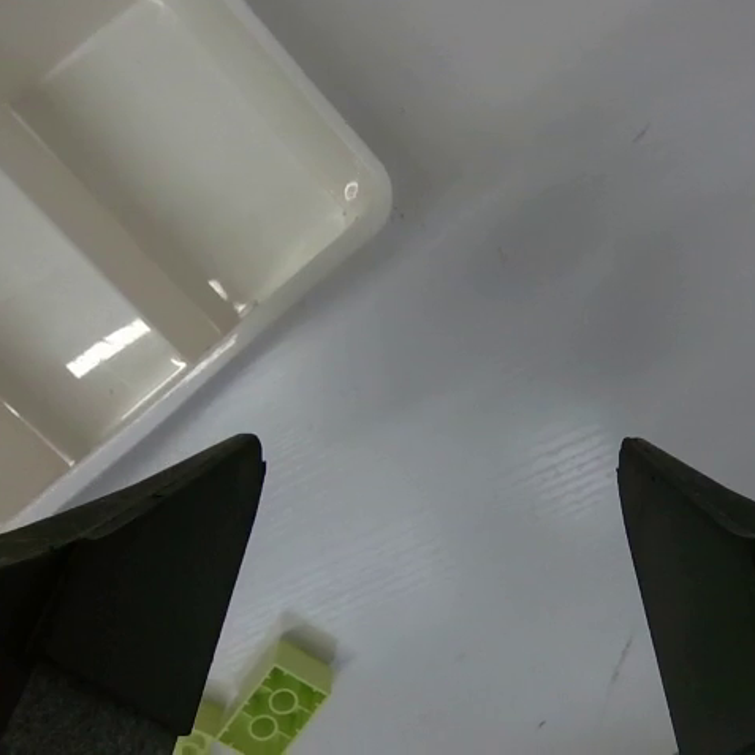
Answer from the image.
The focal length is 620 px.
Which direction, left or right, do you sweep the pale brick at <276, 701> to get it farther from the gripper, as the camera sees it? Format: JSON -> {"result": "left"}
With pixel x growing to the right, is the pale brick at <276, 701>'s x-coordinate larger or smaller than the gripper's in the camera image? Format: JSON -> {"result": "smaller"}
